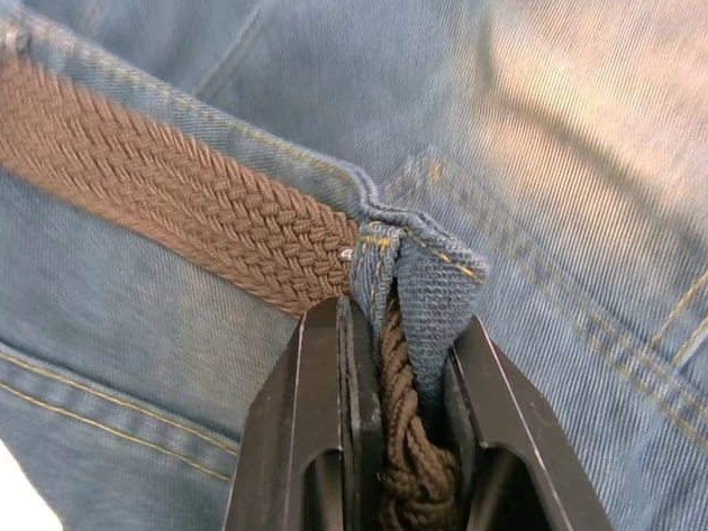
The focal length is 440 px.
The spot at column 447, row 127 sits 14.0 centimetres from the camera.
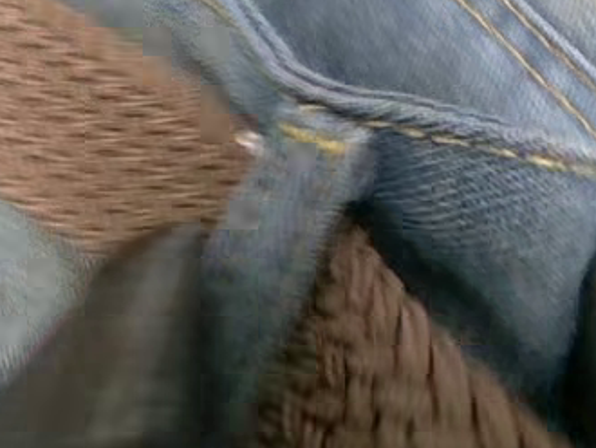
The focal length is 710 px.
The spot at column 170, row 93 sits 9.8 centimetres from the camera.
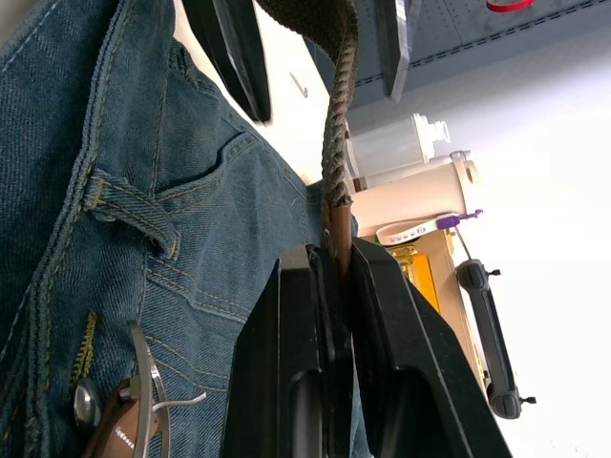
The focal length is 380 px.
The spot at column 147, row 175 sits 15.3 centimetres from the camera.
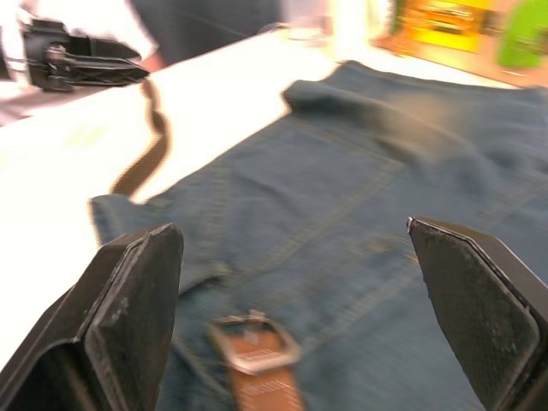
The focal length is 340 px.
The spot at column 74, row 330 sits 5.5 centimetres from the camera.
